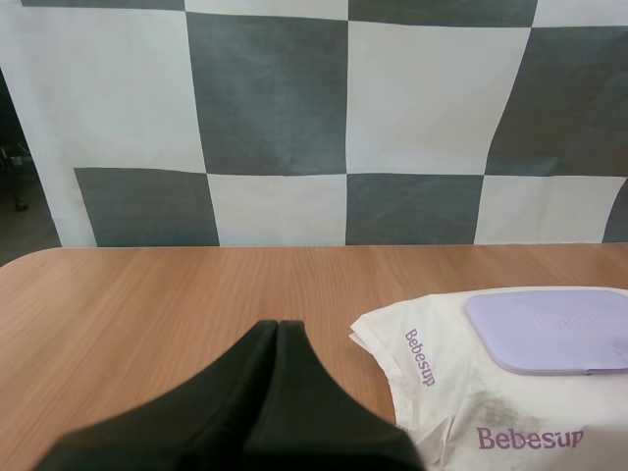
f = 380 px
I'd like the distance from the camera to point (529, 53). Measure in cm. The camera is 33.6 cm from point (529, 53).
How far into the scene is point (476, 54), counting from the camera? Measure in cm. I'd estimate 34.3 cm.
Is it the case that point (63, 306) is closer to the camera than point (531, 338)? no
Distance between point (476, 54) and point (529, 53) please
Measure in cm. roughly 4.5 cm
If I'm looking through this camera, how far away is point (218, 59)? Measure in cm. The depth is 36.9 cm.
